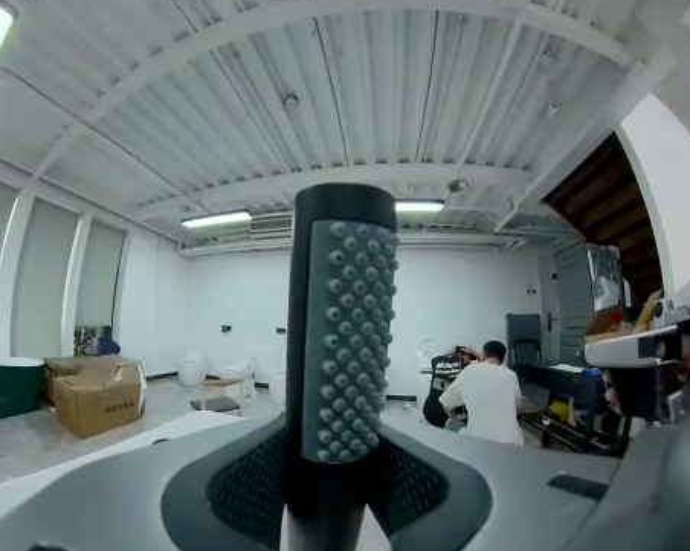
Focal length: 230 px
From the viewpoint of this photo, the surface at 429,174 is 239cm away.
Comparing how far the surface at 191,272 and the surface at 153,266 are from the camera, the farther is the surface at 191,272.
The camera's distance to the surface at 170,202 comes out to 283cm.
